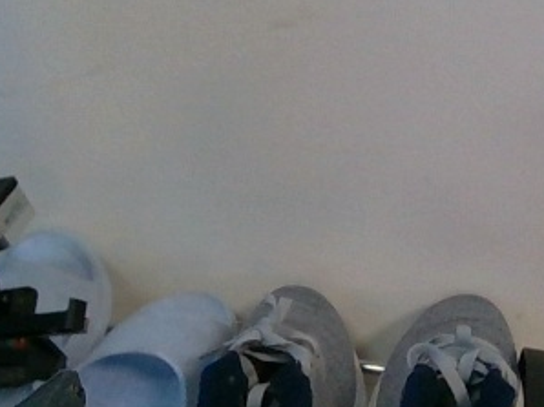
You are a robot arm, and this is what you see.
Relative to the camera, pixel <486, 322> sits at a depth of 497 mm.
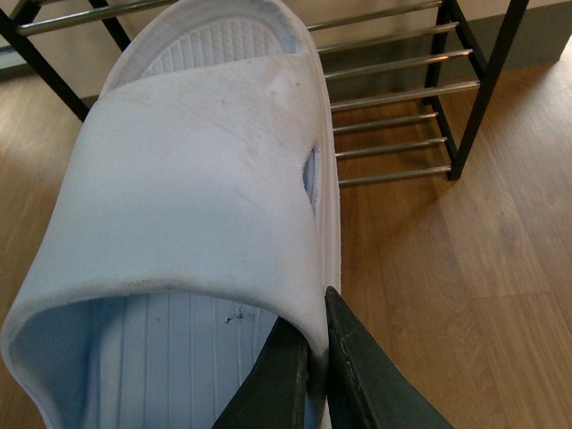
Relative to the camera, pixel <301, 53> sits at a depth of 126 mm.
